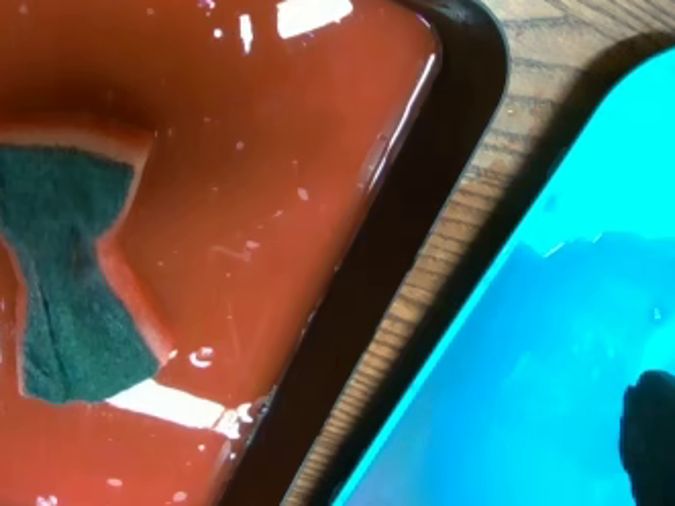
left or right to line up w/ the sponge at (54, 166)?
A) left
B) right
A
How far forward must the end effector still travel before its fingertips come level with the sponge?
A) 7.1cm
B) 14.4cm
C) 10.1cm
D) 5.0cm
C
